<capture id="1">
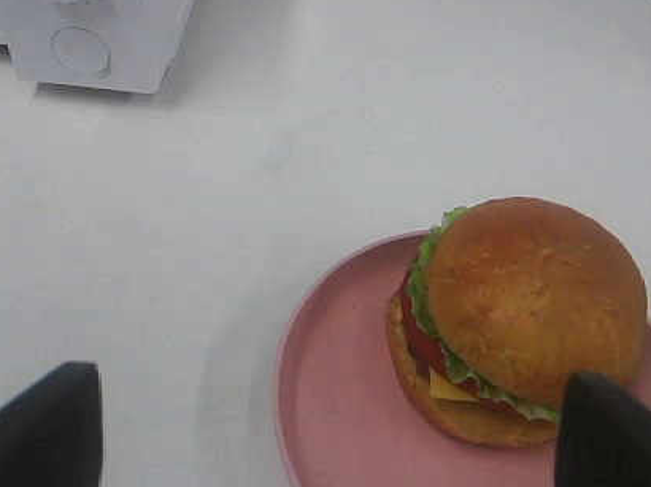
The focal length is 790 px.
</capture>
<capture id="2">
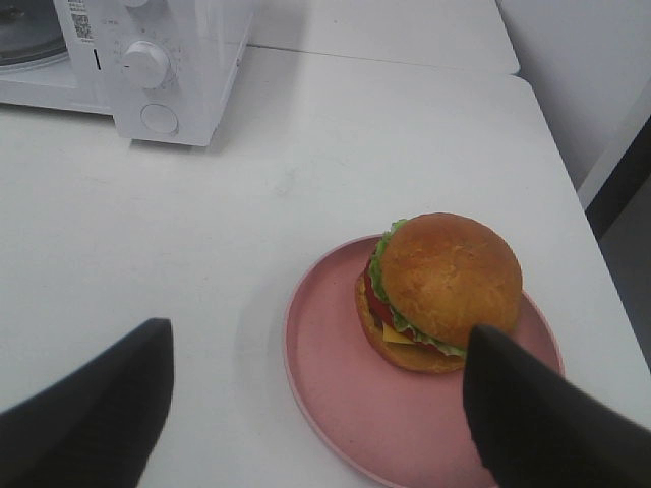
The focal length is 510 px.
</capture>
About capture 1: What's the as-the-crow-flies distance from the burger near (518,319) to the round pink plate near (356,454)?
Around 0.102 metres.

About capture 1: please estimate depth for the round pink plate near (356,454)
Around 0.369 metres.

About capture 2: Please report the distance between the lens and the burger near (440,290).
Around 0.326 metres.

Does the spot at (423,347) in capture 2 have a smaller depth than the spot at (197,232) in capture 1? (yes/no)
Yes.

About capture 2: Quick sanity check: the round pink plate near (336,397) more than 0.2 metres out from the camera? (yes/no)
Yes.

